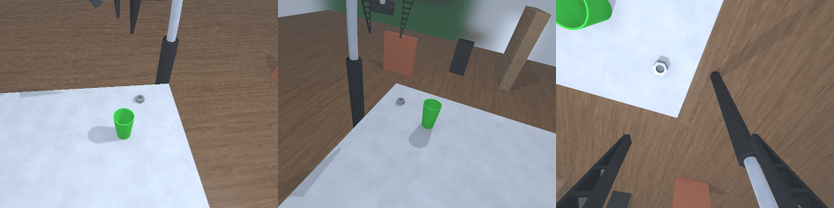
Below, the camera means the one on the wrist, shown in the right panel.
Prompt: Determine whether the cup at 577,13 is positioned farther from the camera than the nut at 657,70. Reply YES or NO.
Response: NO.

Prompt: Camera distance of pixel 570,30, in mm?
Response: Roughly 335 mm.

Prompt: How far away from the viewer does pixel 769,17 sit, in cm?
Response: Roughly 110.6 cm.

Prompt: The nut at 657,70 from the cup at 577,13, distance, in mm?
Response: Roughly 182 mm.

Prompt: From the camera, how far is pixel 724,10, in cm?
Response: Roughly 107.3 cm.

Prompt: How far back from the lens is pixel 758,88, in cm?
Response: Roughly 140.5 cm.

